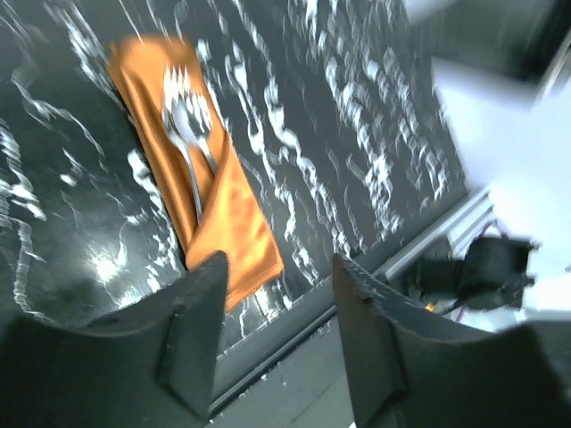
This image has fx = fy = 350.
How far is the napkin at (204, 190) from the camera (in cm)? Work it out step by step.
Real size ~ 24.3 cm
Opposite edges: (142, 39), (247, 294)
Apparent size = sqrt((247 - 142)**2 + (294 - 39)**2) = 276 px
Depth = focal length * real size / apparent size = 350 * 24.3 / 276 = 30.8 cm
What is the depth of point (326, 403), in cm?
38.3
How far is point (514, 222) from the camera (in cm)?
70.3
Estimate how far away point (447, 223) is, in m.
0.595
